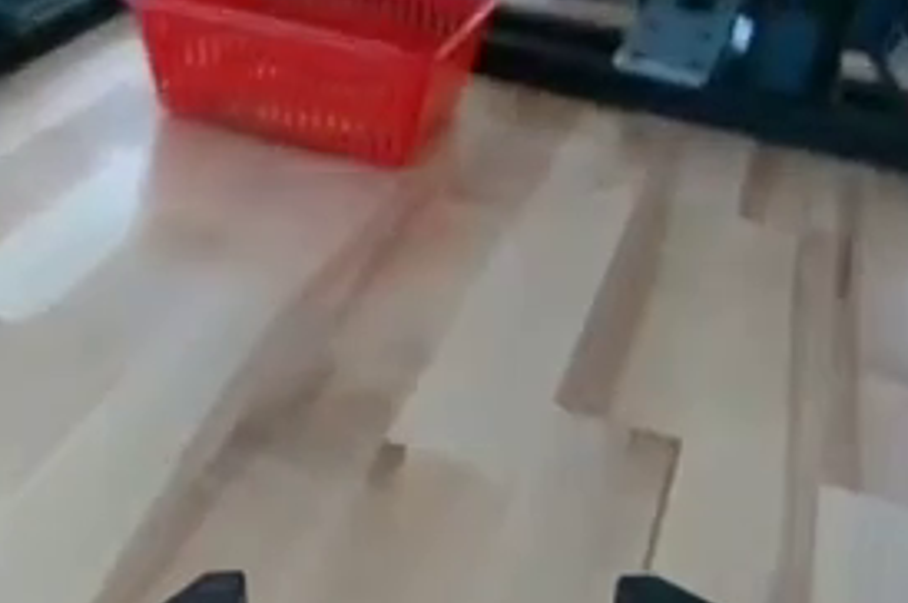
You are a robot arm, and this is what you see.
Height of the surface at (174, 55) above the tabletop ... 31 mm
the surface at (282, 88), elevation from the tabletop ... 27 mm
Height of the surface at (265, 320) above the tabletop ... 0 mm
